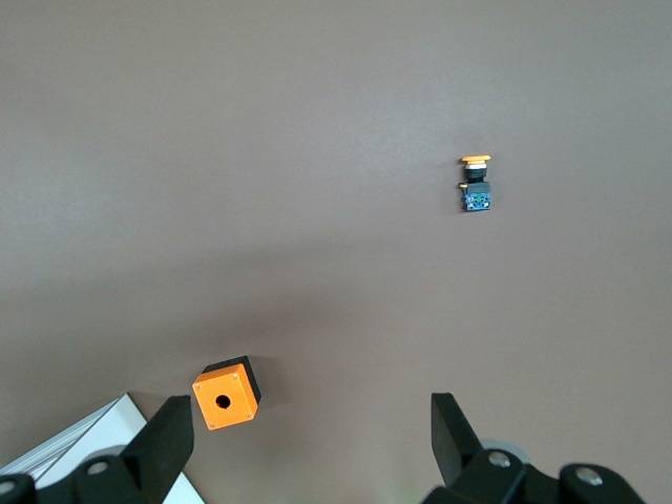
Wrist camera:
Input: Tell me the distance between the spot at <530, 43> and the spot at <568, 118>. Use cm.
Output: 11.8 cm
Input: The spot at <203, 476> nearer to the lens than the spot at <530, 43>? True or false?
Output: false
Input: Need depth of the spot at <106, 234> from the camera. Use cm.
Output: 62.1 cm
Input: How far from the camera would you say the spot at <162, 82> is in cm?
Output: 58.3 cm
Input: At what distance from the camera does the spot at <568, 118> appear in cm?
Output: 58.1 cm
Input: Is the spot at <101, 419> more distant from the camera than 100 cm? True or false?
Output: false
